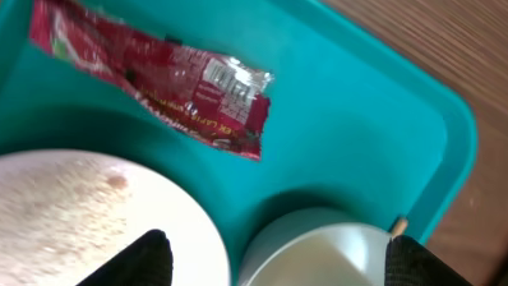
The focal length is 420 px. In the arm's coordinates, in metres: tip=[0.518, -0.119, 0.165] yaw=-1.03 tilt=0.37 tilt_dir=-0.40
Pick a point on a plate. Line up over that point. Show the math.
Plate: at (3, 236)
Spot straight below the gripper: (203, 107)
Gap right in the picture ~ -0.110 m
Gap up in the picture ~ -0.069 m
Picture right, in the arm's axes = (cos(yaw), sin(yaw)) = (cos(-1.03), sin(-1.03)) = (0.515, -0.857)
Picture up, in the arm's axes = (-sin(yaw), cos(yaw)) = (0.857, 0.515)
Move = gap right * picture right + gap up * picture up = -0.110 * (0.515, -0.857) + (-0.069) * (0.857, 0.515) = (-0.116, 0.059) m
Target = tip + move = (0.518, -0.119) + (-0.116, 0.059) = (0.402, -0.060) m
Length of the move = sqrt((-0.116)**2 + 0.059**2) = 0.130 m
Lined up before the move (within 0.02 m)? 0.130 >= 0.02, so no
